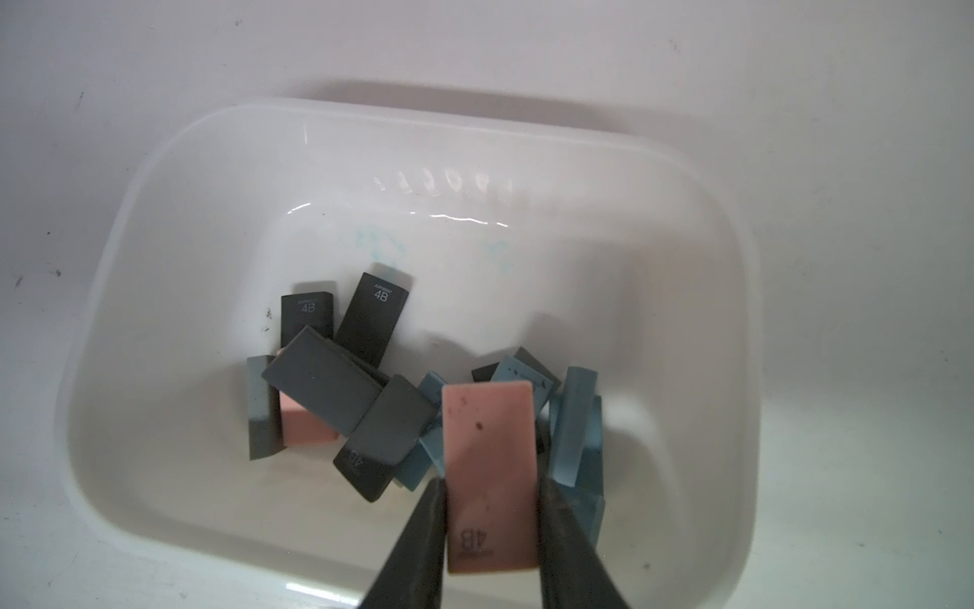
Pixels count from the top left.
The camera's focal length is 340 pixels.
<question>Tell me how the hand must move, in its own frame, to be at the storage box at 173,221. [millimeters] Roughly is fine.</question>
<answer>141 mm to the left, 50 mm up, 86 mm forward</answer>
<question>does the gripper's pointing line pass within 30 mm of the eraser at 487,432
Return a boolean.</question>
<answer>true</answer>
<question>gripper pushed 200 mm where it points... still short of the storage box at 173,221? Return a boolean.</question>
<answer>false</answer>
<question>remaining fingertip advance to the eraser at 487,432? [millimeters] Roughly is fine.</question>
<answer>5 mm</answer>
